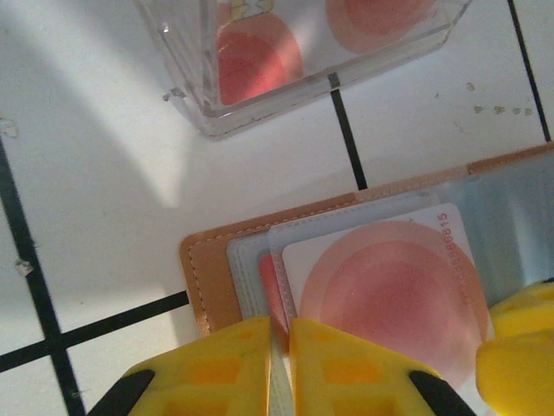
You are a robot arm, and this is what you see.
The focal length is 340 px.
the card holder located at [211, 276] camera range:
0.098 meters
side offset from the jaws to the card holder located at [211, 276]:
0.020 meters to the left
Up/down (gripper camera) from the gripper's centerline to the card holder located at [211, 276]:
Up
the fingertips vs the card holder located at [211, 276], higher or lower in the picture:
Lower
